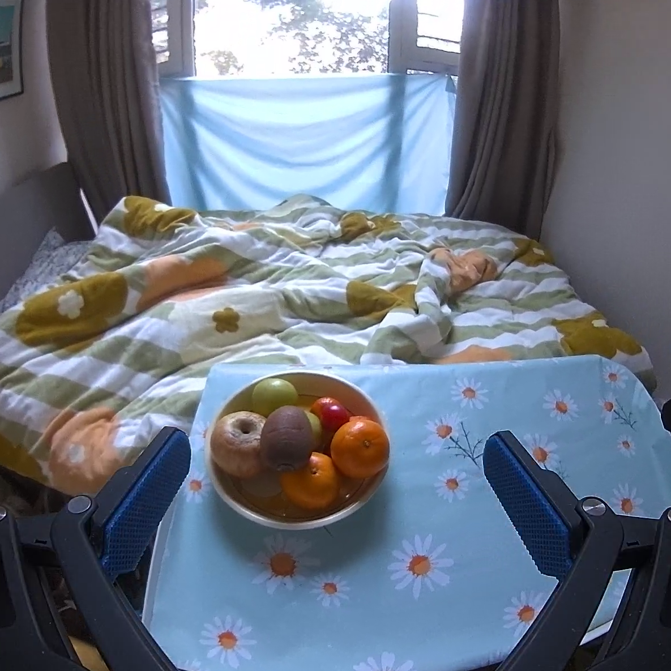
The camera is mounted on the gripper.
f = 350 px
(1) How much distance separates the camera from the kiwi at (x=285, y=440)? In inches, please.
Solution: about 11.8 in
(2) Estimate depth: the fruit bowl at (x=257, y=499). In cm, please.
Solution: about 33.0 cm
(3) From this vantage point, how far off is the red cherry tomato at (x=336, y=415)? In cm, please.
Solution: about 36.4 cm
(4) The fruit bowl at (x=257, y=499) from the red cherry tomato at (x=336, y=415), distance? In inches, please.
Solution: about 4.9 in
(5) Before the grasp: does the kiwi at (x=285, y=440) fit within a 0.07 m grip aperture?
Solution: yes
